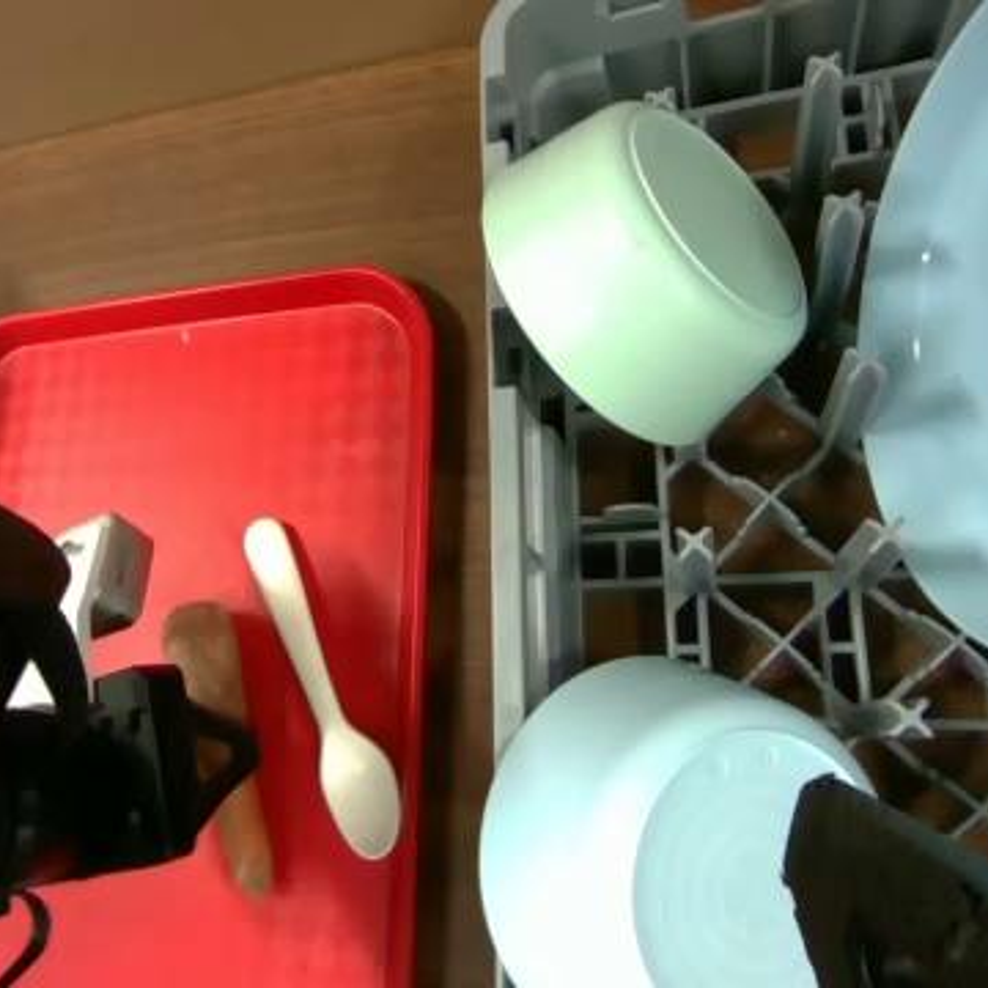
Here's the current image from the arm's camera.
Is the gap between the fingertips and the red tray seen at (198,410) smaller than 60 centimeters?

yes

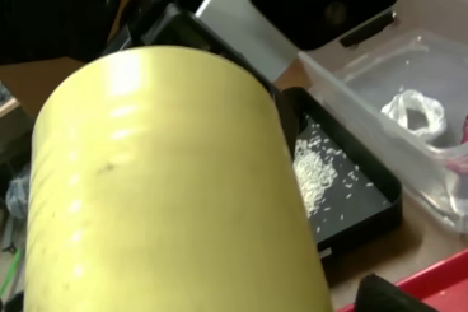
Is the gap between the fingertips and the red tray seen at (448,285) smaller than 46 centimeters?

yes

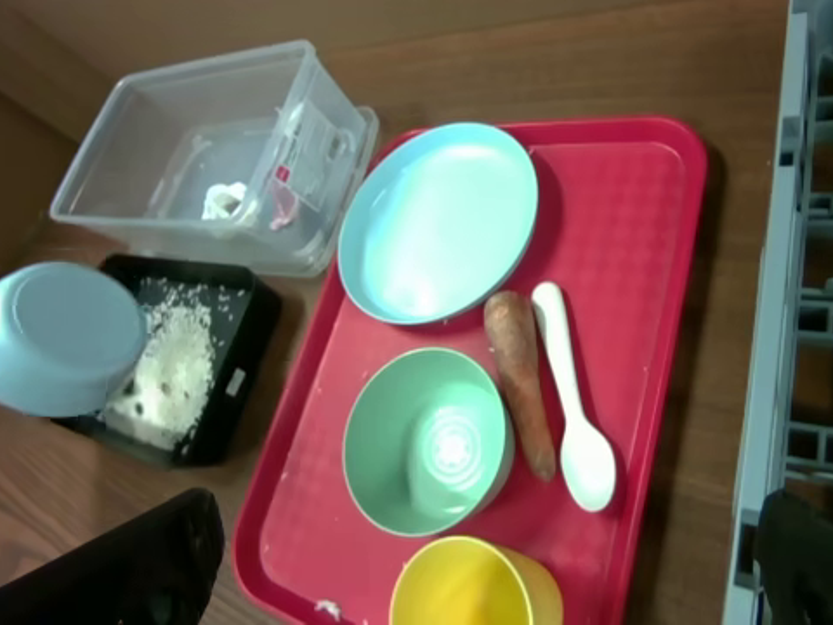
Is the gap between the fingertips and the red tray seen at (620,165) smaller than 20 centimeters?

no

